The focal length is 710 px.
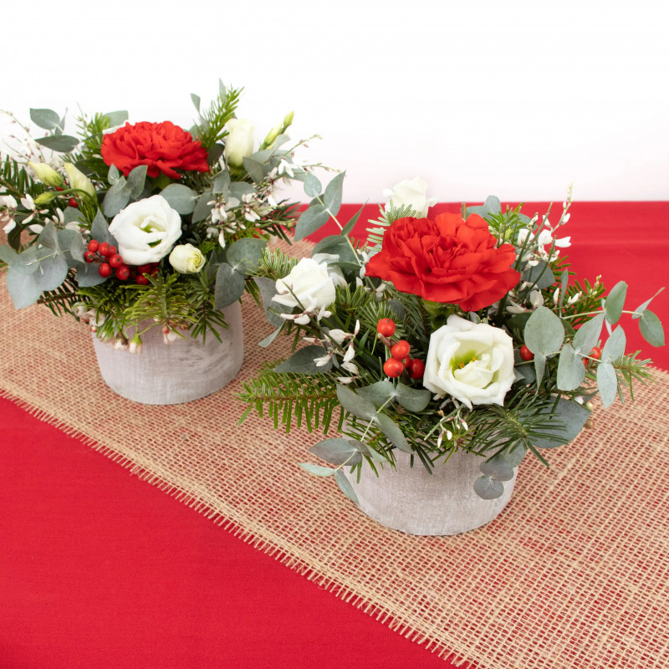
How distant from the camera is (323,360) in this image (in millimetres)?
534

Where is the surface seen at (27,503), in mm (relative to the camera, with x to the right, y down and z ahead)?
(-285, 157, 663)

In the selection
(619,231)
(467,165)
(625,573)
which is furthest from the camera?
(467,165)

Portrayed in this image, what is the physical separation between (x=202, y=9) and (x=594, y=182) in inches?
30.0

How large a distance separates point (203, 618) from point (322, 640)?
95 millimetres

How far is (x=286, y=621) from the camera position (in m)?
0.56

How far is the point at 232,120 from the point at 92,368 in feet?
1.08

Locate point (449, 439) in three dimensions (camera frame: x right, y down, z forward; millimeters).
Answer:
(79, 72, 490)

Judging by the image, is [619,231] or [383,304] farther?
[619,231]

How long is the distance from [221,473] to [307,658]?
0.21m

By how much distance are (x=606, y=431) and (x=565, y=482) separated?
91 millimetres

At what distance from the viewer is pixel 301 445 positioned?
0.72 metres

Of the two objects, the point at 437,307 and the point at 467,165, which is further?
the point at 467,165

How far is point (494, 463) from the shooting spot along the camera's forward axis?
1.69ft

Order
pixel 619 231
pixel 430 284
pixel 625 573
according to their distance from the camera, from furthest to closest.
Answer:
pixel 619 231 > pixel 625 573 > pixel 430 284

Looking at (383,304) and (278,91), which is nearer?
(383,304)

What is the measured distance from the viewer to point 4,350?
85 centimetres

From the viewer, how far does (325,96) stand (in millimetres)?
1259

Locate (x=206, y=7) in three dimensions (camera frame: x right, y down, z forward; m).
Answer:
(-0.21, -0.53, 1.15)

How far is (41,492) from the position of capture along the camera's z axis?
676 millimetres

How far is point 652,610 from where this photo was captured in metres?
0.56

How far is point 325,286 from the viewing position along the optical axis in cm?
52

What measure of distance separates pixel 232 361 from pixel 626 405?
430 millimetres
